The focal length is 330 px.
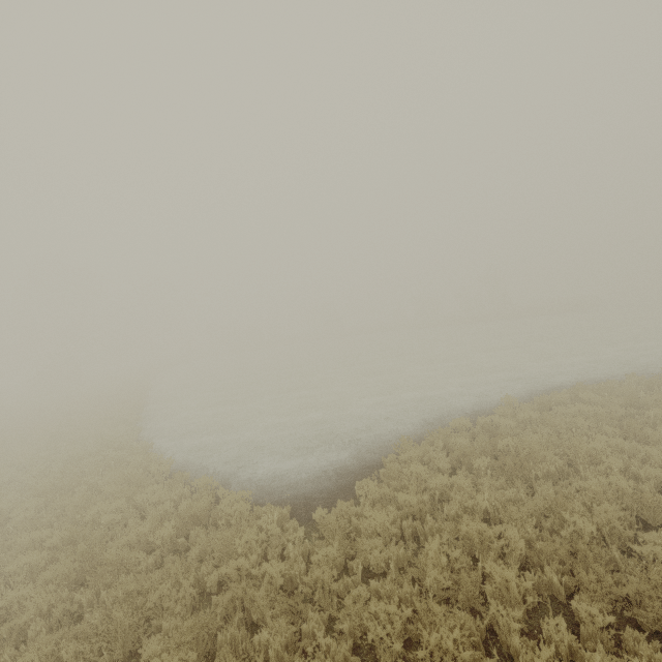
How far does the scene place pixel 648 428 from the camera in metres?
8.63

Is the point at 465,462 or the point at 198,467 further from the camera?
the point at 198,467

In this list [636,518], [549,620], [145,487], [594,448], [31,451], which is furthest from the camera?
[31,451]

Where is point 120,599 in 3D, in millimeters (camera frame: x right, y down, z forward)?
(-3500, 4463, 5504)

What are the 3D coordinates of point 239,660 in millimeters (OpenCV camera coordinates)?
(-1196, 4304, 4324)

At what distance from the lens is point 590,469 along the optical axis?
298 inches

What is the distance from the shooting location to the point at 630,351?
19.1m

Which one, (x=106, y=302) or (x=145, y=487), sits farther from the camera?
(x=106, y=302)

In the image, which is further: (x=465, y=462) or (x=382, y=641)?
(x=465, y=462)

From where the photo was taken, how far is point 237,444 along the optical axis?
46.0 ft

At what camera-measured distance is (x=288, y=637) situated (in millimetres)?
4660

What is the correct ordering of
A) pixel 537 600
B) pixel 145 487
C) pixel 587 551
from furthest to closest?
pixel 145 487 > pixel 587 551 > pixel 537 600

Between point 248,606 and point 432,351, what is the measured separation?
92.4 ft

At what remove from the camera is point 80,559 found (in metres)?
6.79

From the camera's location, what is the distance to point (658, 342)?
20203mm

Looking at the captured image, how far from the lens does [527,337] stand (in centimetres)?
2988

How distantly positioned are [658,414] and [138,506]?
14.6 meters

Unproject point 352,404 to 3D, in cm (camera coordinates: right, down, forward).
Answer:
(111, 388, 1736)

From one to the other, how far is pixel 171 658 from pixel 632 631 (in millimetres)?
5937

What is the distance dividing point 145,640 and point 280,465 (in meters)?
6.15

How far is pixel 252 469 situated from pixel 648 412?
11.9m
